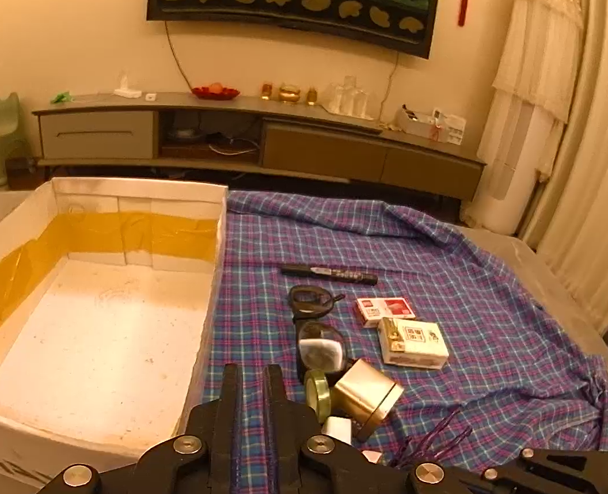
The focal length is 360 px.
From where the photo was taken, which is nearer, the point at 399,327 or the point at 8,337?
the point at 8,337

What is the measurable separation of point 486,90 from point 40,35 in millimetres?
2532

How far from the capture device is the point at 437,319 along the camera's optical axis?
512 millimetres

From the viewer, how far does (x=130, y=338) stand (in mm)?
345

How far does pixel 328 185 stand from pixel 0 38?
6.849 feet

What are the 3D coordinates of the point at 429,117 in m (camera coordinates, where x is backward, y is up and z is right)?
(-1.867, 0.748, 0.736)

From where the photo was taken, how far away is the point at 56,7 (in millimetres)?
1222

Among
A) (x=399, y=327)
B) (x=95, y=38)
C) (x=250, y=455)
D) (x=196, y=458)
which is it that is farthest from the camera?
(x=95, y=38)

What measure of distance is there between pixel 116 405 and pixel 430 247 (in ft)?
1.963

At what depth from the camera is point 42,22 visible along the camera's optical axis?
124.2 cm

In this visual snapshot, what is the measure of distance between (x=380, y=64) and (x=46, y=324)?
187.3 centimetres

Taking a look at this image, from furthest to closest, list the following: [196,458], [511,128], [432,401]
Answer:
[511,128] → [432,401] → [196,458]

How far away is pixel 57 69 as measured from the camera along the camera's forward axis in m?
1.418

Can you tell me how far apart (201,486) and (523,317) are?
67.5cm

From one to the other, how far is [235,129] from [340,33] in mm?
740

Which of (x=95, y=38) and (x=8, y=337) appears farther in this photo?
(x=95, y=38)

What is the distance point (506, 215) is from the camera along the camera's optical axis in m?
1.798

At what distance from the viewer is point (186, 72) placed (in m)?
1.597

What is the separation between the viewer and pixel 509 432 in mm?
355

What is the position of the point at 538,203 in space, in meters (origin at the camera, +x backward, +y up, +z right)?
(-1.713, 0.279, 1.355)

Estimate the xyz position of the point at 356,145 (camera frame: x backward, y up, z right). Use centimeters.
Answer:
(-155.4, 45.5, 24.3)

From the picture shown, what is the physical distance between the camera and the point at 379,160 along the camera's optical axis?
1.604 m

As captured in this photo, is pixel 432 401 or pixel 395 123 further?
pixel 395 123
